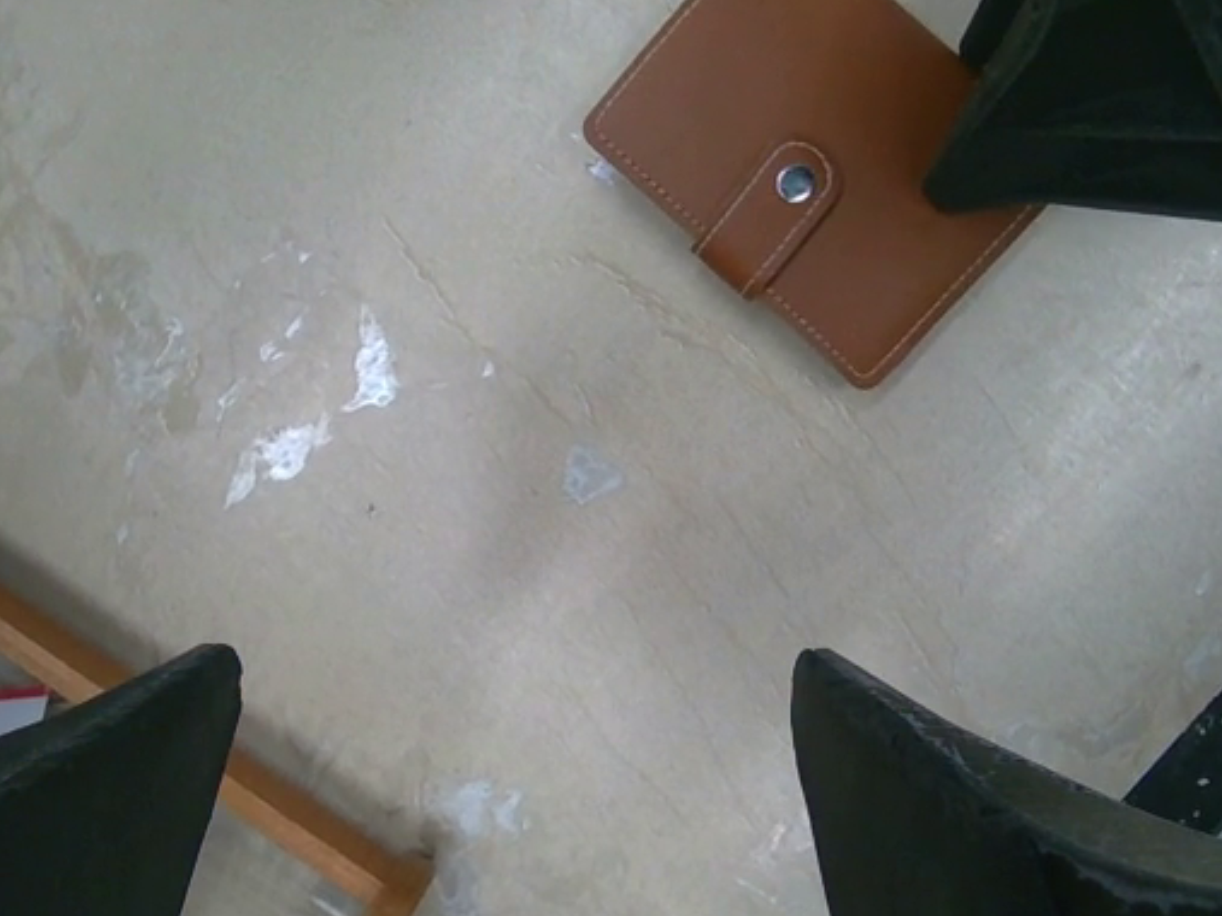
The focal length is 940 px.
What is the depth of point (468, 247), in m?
0.269
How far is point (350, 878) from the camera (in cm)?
26.4
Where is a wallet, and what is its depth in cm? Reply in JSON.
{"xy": [782, 119], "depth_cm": 23.9}
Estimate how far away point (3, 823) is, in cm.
8.6
